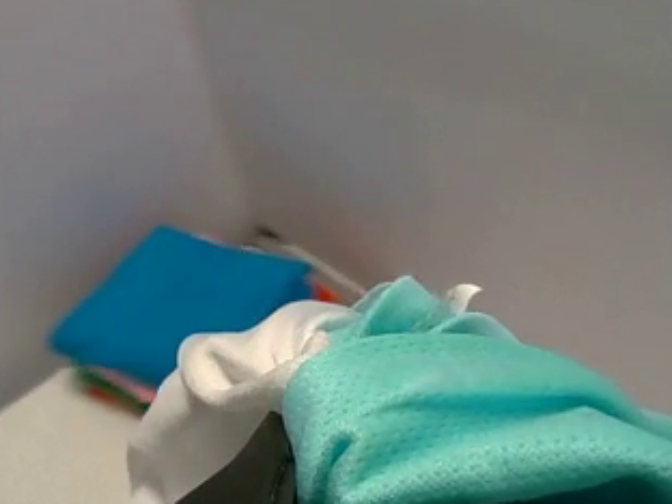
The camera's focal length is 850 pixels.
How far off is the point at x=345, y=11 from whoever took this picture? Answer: The point at x=345, y=11 appears at a camera distance of 74.5 cm.
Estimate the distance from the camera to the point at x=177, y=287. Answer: As far as I can tell, the point at x=177, y=287 is 93.1 cm from the camera.
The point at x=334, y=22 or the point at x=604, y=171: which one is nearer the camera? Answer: Between the point at x=334, y=22 and the point at x=604, y=171, the one more in the foreground is the point at x=604, y=171.
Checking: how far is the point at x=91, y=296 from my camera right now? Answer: The point at x=91, y=296 lies at roughly 95.4 cm from the camera.
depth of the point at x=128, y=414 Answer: Looking through the camera, the point at x=128, y=414 is about 92.1 cm away.
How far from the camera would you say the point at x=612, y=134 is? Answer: The point at x=612, y=134 lies at roughly 57.8 cm from the camera.
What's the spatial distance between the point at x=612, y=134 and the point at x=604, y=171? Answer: The vector from the point at x=612, y=134 to the point at x=604, y=171 has a length of 3.3 cm.
